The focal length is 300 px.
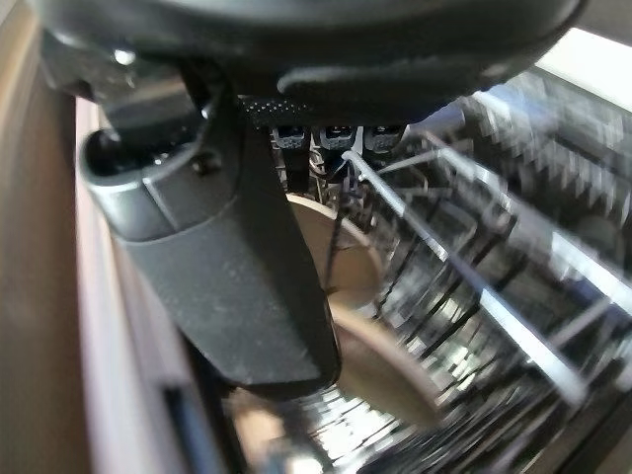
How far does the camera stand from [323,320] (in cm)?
8.7

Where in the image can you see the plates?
(346, 297)

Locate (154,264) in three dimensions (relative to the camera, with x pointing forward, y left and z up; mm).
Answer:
(62, 33, -4)

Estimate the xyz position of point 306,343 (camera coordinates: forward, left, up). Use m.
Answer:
(0.081, 0.002, -0.026)

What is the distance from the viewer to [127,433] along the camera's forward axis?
0.127 m

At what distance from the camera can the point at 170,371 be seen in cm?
14.0

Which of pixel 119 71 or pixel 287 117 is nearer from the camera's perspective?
pixel 119 71

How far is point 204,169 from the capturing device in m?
0.052

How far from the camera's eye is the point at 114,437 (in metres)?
0.127

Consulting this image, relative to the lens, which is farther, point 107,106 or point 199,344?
point 199,344

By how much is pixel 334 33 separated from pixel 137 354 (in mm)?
153

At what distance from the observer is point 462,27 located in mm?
46

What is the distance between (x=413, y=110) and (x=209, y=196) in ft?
0.173

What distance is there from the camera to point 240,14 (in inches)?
1.68

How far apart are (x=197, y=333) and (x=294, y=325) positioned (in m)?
0.025

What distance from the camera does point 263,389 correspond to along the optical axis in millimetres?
94

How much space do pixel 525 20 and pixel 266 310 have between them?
7.0 centimetres

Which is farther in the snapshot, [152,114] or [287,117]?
[287,117]

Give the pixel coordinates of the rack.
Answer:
(473, 267)
